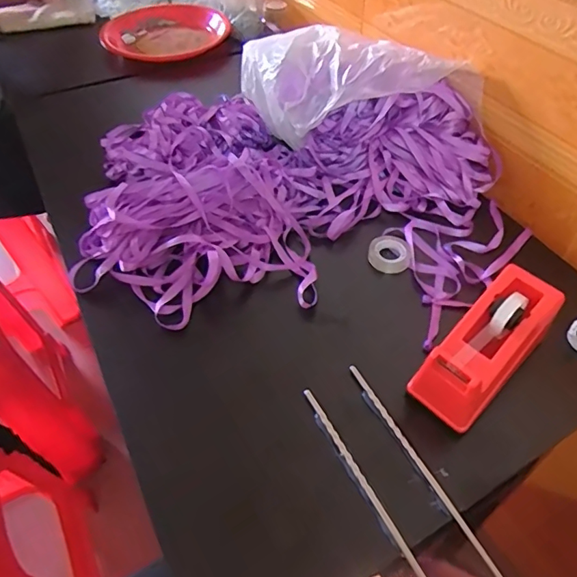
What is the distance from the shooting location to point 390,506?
39.7cm

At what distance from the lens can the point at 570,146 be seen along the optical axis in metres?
0.541

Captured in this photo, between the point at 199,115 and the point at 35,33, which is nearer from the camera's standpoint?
the point at 199,115

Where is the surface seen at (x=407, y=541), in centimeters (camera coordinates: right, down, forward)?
(8.9, 18.7, 38.2)

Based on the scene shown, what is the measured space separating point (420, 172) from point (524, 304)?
10.58 inches

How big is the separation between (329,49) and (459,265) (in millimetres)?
333

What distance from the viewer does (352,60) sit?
2.045 feet

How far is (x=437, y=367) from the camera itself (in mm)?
405

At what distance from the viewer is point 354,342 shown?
0.500m

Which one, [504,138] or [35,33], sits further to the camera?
[35,33]

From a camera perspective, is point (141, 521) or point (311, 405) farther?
point (141, 521)

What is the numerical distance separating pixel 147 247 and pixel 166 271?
0.035 m

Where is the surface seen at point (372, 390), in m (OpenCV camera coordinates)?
(0.077, 0.092, 0.461)

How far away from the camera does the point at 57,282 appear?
150.2 centimetres

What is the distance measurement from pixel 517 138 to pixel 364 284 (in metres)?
0.280

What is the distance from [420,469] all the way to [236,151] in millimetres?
457

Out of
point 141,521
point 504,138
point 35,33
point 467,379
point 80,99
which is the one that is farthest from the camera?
point 141,521

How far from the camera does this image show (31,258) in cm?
145.4

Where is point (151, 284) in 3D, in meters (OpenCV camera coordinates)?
(-0.145, -0.006, 0.545)

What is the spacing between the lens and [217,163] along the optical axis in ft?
2.040

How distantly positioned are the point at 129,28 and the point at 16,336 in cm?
86.6

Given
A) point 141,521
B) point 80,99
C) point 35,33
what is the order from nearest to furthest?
point 80,99 < point 35,33 < point 141,521

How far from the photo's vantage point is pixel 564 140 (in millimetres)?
542
